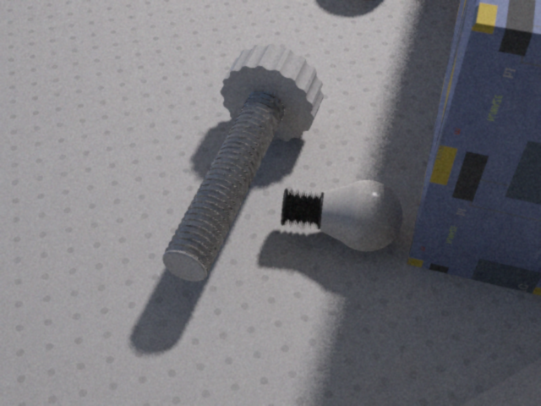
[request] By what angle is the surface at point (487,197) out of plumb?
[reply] About 0°.
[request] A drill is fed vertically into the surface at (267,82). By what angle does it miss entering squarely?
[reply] About 90°.
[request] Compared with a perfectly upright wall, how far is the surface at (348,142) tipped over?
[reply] About 90°.
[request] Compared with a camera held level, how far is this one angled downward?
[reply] About 51°.
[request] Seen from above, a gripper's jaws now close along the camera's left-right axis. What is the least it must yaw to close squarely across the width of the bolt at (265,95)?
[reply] About 19°.
